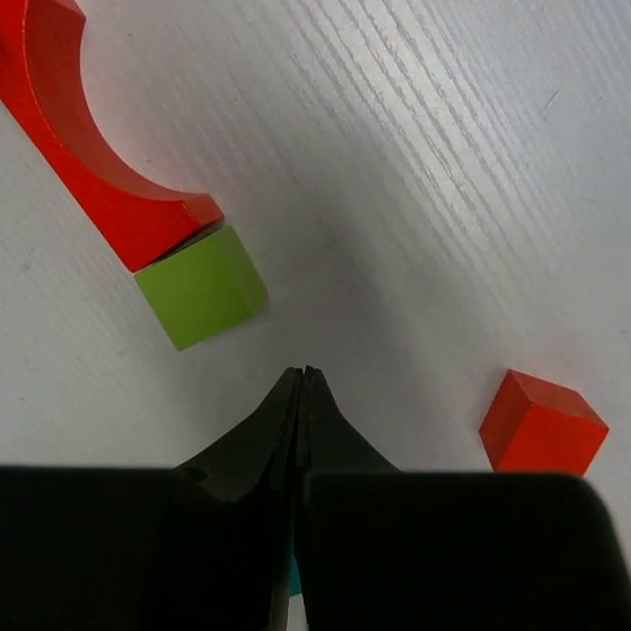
If a wiper moved leftward across the whole photo, which would it pass later, the orange cube seen at [540, 426] or the lime-green bar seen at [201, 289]?

the lime-green bar

If you slide a sheet of paper down over the printed photo from its top edge, which of the orange cube seen at [540, 426] or the lime-green bar gets hidden first?

the lime-green bar

Suppose the orange cube seen at [540, 426] gets towed away from the lime-green bar. Which side of the orange cube seen at [540, 426] is at the back, right or left?

left

